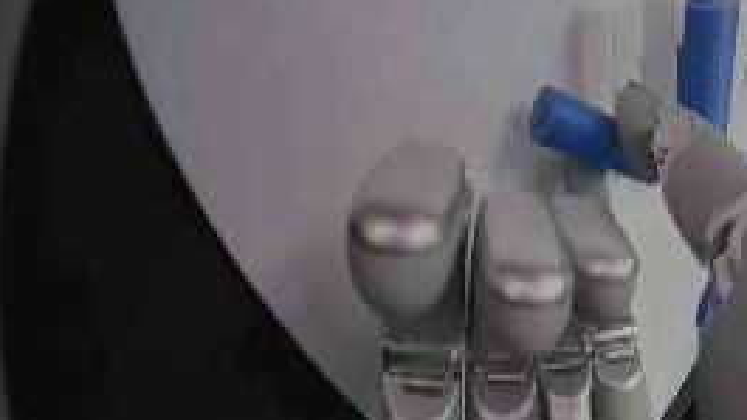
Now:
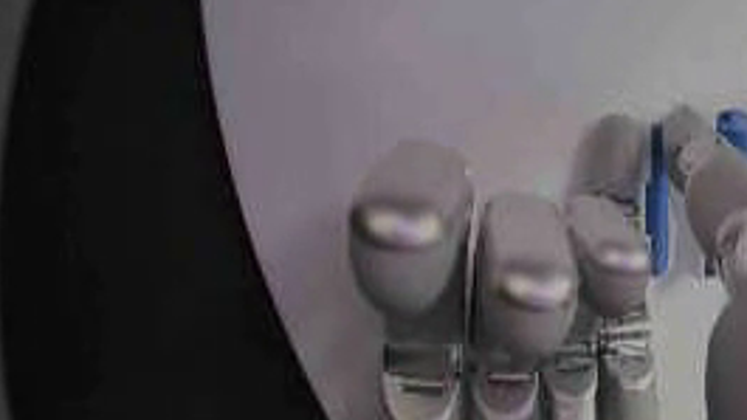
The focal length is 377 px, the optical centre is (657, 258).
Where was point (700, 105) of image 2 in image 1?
out of view
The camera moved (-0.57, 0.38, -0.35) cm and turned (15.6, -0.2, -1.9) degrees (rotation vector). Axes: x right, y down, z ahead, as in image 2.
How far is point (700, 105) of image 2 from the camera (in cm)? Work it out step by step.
Match in image 1: out of view, so can't triangulate
Estimated depth ~ 17.5 cm
